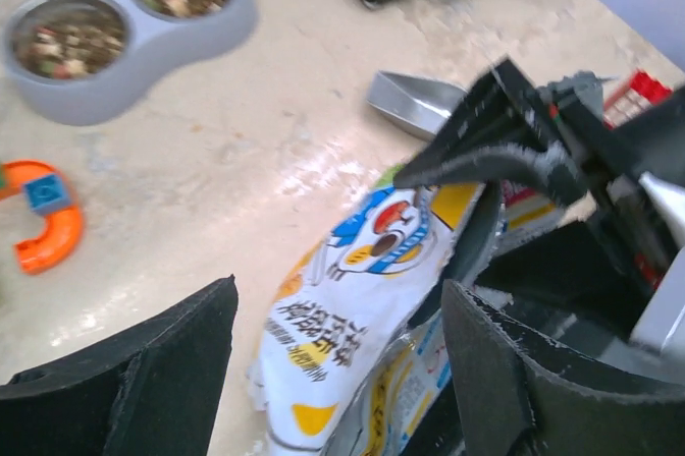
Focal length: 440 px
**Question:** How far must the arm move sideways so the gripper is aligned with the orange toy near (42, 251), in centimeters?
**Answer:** Left by 31.3 centimeters

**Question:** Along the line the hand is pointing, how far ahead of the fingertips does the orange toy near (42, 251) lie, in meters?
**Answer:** 0.183 meters

